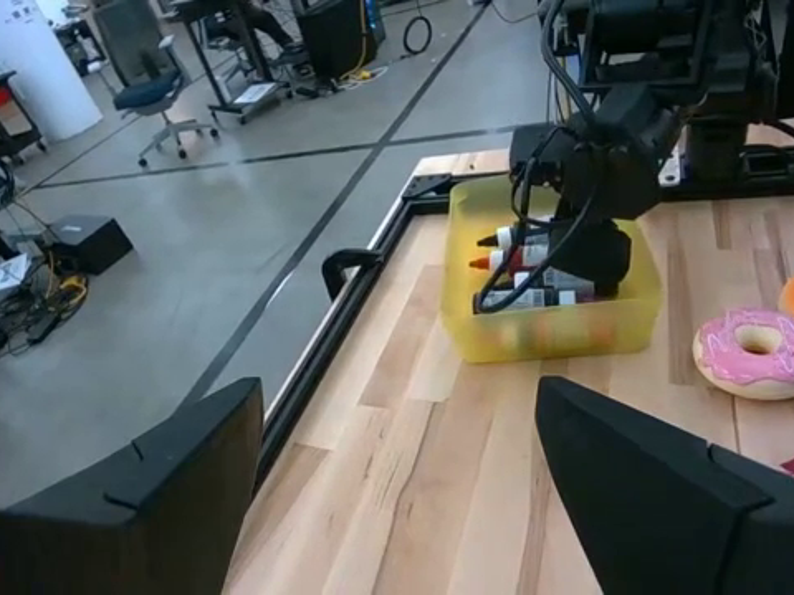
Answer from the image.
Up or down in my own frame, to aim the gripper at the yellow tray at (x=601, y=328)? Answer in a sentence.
To aim directly at the yellow tray at (x=601, y=328), the end effector must shift, in its own frame, down.

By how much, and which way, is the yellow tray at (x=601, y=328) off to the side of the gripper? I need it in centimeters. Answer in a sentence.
Measured left/right from the fingertips, the yellow tray at (x=601, y=328) sits 20.2 cm to the right.

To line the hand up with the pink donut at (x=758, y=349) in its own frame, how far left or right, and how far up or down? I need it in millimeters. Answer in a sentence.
The in-plane displacement from the gripper axis to the pink donut at (x=758, y=349) amounts to 305 mm to the right and 121 mm down.

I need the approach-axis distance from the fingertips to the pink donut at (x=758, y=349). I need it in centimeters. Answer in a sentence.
The forward offset of the pink donut at (x=758, y=349) from the gripper's fingertips along the approach axis is 28.1 cm.

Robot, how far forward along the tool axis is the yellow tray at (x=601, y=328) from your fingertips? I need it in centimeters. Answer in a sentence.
Projected onto the approach axis, the distance from the fingertips to the yellow tray at (x=601, y=328) comes to 32.8 cm.

